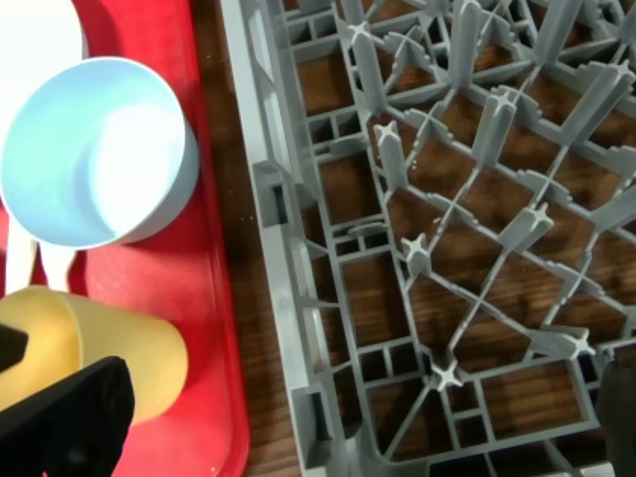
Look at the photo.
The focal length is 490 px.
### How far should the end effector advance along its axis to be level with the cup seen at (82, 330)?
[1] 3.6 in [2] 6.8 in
1

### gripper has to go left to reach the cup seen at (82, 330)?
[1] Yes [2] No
1

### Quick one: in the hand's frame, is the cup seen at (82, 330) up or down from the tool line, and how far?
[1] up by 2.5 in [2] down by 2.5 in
2

